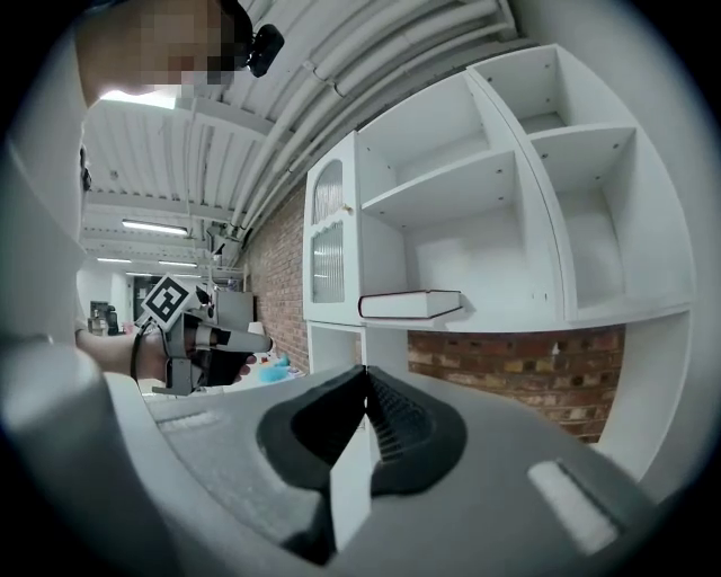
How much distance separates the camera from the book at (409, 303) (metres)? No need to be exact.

0.32 m

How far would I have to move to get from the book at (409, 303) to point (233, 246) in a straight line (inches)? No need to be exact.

149 in

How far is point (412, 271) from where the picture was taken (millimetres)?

604 mm

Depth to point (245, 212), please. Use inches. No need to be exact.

81 in

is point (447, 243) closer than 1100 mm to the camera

yes

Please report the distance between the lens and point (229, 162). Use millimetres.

1375 mm

